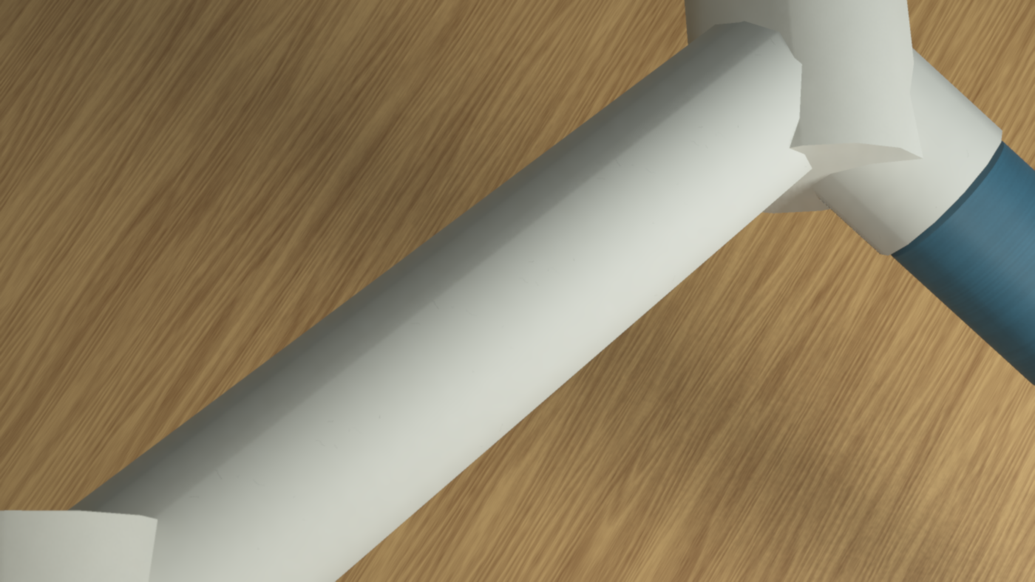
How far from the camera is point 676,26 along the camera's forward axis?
37.39 inches

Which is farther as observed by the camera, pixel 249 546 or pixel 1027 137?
pixel 1027 137

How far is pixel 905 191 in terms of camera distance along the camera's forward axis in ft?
2.026

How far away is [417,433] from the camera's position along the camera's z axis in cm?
49.6

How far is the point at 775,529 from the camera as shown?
88.2 centimetres

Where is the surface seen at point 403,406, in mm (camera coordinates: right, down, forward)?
(-32, 33, 495)

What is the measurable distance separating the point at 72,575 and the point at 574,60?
569 millimetres

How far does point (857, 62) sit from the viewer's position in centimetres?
60.2

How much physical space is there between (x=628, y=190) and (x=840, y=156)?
0.096 m

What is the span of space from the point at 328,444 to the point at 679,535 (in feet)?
1.414

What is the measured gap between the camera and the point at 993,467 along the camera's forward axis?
88.9 centimetres

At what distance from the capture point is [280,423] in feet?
1.575

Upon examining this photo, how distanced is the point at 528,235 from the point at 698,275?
15.45 inches

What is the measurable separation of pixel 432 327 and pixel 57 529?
0.128 metres

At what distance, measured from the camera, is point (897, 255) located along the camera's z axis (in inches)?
25.27

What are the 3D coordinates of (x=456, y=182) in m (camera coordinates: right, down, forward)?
(-0.032, -0.058, 0.929)

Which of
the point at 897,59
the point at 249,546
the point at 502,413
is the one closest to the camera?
the point at 249,546

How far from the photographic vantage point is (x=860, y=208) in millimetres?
630

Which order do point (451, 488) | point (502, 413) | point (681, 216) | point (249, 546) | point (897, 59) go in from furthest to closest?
1. point (451, 488)
2. point (897, 59)
3. point (681, 216)
4. point (502, 413)
5. point (249, 546)

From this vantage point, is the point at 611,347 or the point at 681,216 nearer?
the point at 681,216

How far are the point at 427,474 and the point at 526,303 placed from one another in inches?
2.38

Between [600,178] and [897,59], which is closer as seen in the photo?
[600,178]

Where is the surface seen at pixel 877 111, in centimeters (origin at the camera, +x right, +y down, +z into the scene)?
(12.4, -6.2, 60.1)
